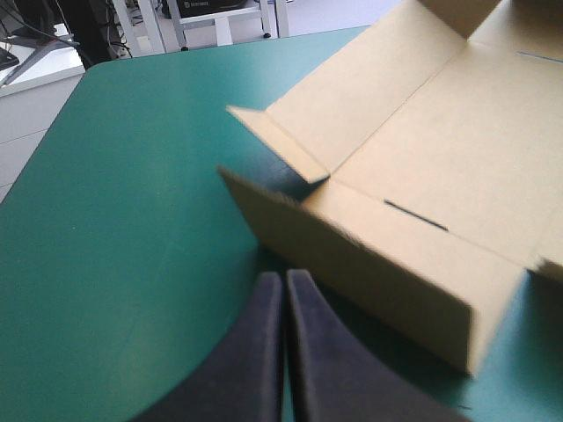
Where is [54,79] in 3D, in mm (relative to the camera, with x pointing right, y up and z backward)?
(-555, 274, -1094)

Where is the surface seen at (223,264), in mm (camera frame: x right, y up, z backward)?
(-43, -60, -347)

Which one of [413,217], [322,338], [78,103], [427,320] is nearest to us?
[322,338]

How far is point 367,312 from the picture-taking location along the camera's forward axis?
0.998 feet

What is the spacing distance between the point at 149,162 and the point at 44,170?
0.11 meters

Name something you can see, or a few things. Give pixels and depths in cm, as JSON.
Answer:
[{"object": "box wall", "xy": [378, 265], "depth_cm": 24.6}]

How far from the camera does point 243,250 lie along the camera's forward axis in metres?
0.36

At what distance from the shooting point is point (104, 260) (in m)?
0.36

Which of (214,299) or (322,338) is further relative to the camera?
(214,299)

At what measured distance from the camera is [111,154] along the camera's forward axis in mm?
479

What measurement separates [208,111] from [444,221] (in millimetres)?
310

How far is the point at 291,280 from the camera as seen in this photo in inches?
4.24

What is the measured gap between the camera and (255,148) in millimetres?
469

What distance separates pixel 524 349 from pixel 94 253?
12.80 inches

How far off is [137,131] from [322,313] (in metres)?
0.47

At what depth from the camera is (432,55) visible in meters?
0.47

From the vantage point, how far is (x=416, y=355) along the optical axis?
27.9 centimetres
